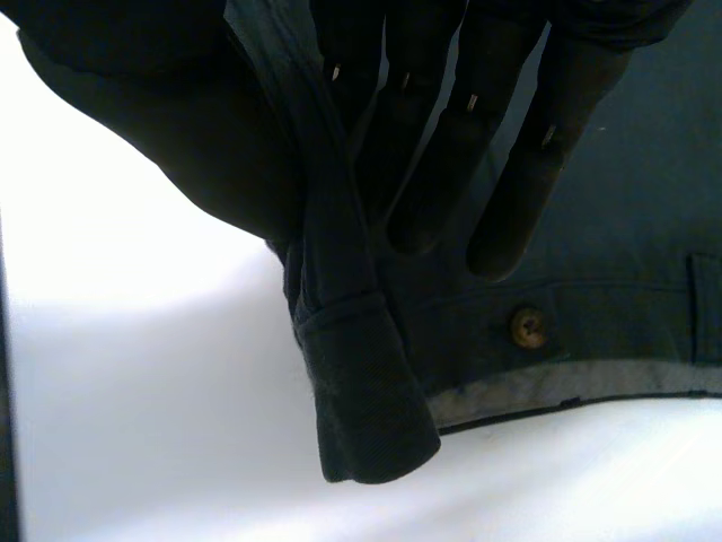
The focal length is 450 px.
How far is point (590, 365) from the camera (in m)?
0.211
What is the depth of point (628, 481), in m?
0.206
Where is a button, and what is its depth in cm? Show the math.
Pixel: (527, 328)
Opposite edges: (524, 307), (529, 349)
Size in pixels = √((529 − 524)² + (349 − 307)²) = 42 px
Real size ≈ 2.0 cm
Distance from the camera = focal length × real size / size in pixels = 450 × 2.0 / 42 = 21.4 cm
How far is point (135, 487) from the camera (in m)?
0.204
